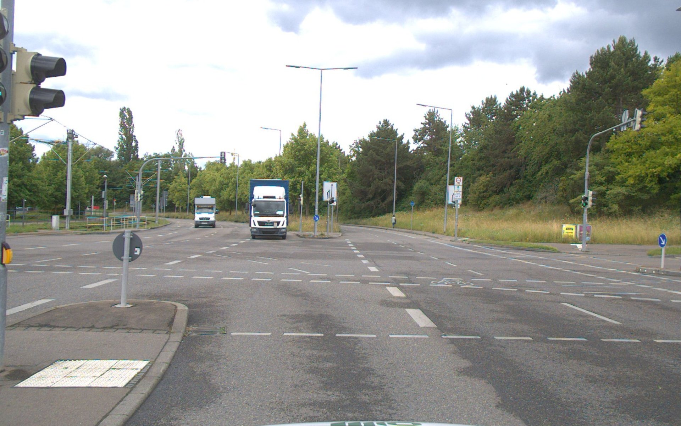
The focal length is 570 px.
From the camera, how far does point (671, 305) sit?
34.1ft

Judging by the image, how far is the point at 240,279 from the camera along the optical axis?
13.5m

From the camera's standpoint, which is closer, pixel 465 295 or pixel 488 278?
pixel 465 295

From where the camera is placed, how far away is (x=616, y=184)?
46380 mm

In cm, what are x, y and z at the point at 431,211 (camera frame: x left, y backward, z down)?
(-1122, -7488, 21)

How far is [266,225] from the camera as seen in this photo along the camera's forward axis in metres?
36.5

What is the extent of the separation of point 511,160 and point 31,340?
210ft

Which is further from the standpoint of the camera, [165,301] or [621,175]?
[621,175]

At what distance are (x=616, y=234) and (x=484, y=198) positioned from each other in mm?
34209

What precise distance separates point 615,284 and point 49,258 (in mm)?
16919

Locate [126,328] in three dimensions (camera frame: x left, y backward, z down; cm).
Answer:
(281, -733, 145)

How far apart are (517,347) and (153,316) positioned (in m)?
4.76

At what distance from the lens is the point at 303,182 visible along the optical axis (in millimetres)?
58215

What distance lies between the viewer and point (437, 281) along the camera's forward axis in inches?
542

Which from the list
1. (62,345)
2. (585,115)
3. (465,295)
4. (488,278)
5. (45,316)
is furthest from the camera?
(585,115)

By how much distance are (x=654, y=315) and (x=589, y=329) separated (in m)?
2.13

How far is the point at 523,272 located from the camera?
16.9 meters

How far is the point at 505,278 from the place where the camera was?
49.2 ft

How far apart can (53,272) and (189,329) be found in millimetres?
8397

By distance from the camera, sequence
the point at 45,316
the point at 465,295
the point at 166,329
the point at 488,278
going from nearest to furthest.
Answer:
the point at 166,329
the point at 45,316
the point at 465,295
the point at 488,278

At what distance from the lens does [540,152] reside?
5790cm

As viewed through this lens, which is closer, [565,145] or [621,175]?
[621,175]

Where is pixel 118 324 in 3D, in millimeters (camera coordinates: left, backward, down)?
(2958, -7454, 1423)
